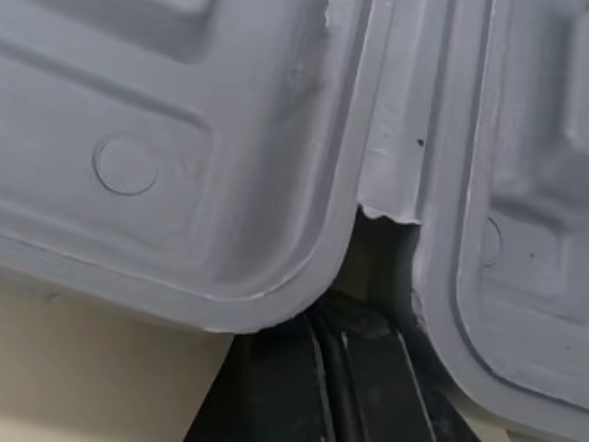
Would pixel [548, 221] be more than 1.9 inches from the camera in this shot? Yes or no?
Yes
How far is pixel [252, 123] from me, looking through this camera? Roughly is fine.
4 inches
From this vantage point, how far off is pixel [110, 27]? Roughly is fine.
4 inches
Camera distance of pixel [523, 275]? Roughly is fine.
4 inches
Find which of pixel [13, 146] and pixel [546, 212] lies farther from the camera.
Pixel [546, 212]
how far between pixel [13, 146] and pixel [546, 212]
Roughly is fine.
3 inches
